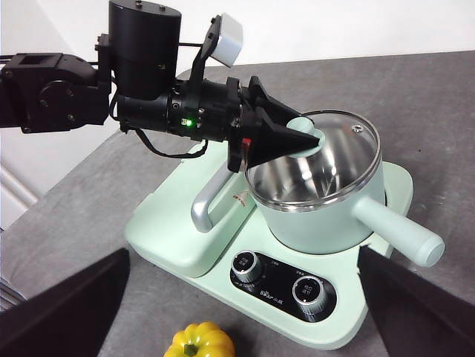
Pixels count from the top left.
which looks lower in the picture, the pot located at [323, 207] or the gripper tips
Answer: The gripper tips
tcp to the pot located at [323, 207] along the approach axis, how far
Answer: 20 centimeters
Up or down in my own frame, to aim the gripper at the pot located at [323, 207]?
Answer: Down
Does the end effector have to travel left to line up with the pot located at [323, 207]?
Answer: No
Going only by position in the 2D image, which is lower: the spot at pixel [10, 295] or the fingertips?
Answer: The spot at pixel [10, 295]
